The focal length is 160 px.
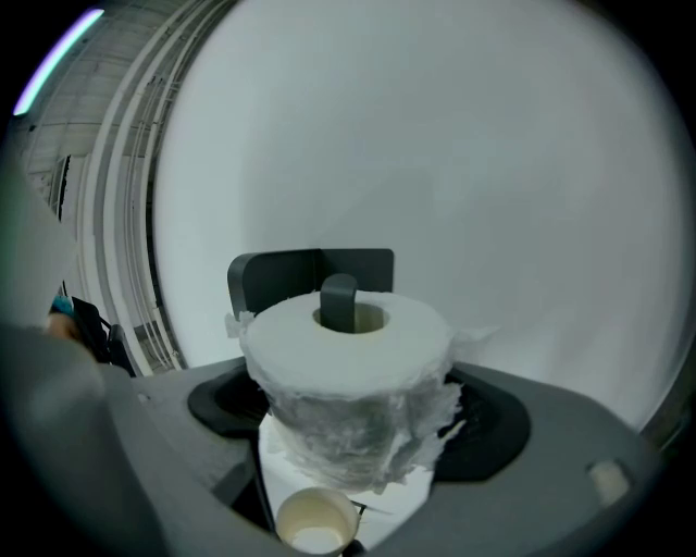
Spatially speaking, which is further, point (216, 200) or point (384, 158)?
point (216, 200)

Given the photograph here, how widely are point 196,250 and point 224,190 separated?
7.80 inches

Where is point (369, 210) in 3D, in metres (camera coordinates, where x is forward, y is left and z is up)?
(0.157, -0.020, 0.068)

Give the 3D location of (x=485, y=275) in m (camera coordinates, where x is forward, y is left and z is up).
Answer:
(0.128, -0.127, 0.002)

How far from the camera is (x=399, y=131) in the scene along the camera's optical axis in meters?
0.13

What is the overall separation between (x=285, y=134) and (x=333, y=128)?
7.8 cm

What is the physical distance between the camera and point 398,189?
14.2 centimetres

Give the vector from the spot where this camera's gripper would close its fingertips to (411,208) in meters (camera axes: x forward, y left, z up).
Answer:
(0.035, -0.065, 0.118)

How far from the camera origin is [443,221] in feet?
0.44

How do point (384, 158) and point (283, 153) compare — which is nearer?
point (384, 158)

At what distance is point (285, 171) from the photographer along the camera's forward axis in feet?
0.61

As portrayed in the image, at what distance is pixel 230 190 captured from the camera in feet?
0.79

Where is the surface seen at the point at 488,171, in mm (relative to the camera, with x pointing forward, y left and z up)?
(106, -127, 97)

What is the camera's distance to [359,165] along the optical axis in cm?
15.1

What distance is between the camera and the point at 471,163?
111mm

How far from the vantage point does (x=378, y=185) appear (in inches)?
5.83

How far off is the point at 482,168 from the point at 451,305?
0.13m

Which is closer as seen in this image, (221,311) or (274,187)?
(274,187)

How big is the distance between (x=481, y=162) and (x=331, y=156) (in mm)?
153

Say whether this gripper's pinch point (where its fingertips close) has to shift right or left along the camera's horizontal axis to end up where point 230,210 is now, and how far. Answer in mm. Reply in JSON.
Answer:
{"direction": "left", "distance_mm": 208}

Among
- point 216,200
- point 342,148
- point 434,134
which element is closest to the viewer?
point 434,134

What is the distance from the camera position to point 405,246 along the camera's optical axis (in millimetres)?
152

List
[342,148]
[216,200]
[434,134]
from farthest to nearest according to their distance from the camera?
[216,200], [342,148], [434,134]

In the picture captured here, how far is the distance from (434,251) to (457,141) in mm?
109

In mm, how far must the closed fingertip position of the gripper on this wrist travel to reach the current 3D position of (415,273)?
103

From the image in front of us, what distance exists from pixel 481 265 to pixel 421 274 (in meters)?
0.06
